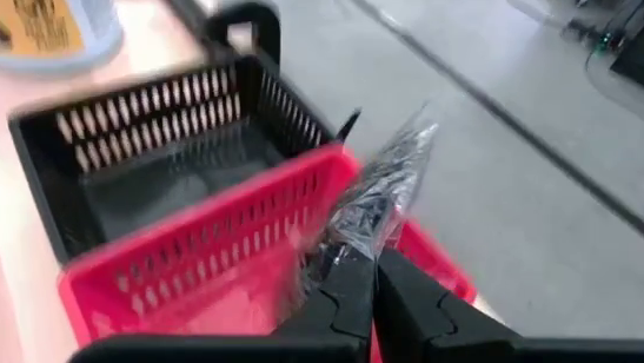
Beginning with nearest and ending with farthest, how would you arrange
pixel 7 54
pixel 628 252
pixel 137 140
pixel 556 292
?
1. pixel 137 140
2. pixel 7 54
3. pixel 556 292
4. pixel 628 252

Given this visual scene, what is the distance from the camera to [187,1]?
1.271 ft

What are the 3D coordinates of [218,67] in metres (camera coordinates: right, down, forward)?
(-0.072, -0.079, 0.272)

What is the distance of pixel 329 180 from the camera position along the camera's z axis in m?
0.235

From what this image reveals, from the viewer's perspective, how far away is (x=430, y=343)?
58mm

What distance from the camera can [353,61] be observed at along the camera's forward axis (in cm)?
190.1

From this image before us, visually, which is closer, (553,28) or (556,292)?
(556,292)

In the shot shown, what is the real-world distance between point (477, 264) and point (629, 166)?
0.993 metres

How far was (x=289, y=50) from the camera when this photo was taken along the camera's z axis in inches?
74.77

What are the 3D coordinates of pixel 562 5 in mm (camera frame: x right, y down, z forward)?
(1670, -1222, 2622)

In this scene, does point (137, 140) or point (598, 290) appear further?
point (598, 290)

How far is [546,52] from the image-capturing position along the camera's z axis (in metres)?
2.192

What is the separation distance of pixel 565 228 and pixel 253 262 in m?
1.487

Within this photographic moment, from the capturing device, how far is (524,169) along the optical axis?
61.16 inches

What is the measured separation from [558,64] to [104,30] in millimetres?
2406

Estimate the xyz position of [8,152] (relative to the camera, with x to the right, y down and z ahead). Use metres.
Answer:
(-0.217, -0.020, 0.272)

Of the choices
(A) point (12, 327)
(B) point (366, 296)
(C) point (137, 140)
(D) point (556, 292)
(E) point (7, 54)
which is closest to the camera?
(B) point (366, 296)

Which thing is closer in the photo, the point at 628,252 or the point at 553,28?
the point at 628,252

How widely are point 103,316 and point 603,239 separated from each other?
1.651 meters

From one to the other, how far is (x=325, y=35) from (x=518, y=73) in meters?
1.043

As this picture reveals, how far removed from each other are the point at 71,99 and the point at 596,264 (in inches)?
61.56

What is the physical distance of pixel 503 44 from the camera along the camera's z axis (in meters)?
2.196

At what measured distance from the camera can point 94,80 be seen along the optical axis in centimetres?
32.7
